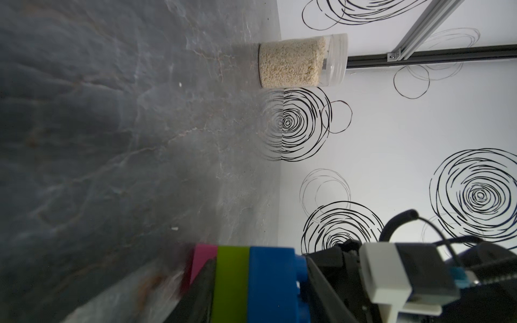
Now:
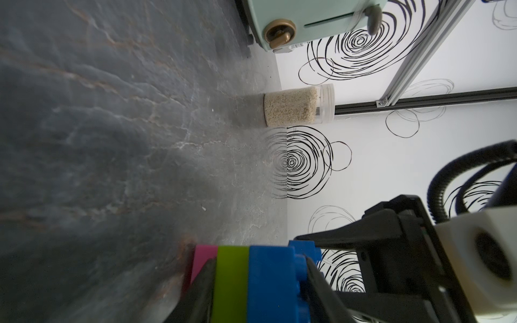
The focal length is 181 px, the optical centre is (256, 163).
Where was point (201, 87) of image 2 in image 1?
[154, 50]
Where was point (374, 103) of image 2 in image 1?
[385, 56]
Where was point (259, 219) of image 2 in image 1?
[251, 198]
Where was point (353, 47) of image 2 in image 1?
out of view
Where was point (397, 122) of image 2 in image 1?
[406, 80]
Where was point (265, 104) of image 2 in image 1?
[260, 59]
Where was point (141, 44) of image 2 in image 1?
out of view
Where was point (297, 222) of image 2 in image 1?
[289, 185]
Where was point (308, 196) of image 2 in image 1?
[302, 159]
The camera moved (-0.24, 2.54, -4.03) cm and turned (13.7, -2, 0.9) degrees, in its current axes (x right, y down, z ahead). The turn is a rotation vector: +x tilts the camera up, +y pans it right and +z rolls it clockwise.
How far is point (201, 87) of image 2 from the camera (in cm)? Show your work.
Match in image 1: (154, 50)
Lens distortion: small, but non-square pixels can throw off triangulation
Depth by eye: about 12.9 cm
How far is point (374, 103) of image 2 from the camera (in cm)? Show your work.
Match in image 1: (385, 56)
Lens distortion: small, but non-square pixels can throw off triangulation
Depth by eye: about 74.6 cm
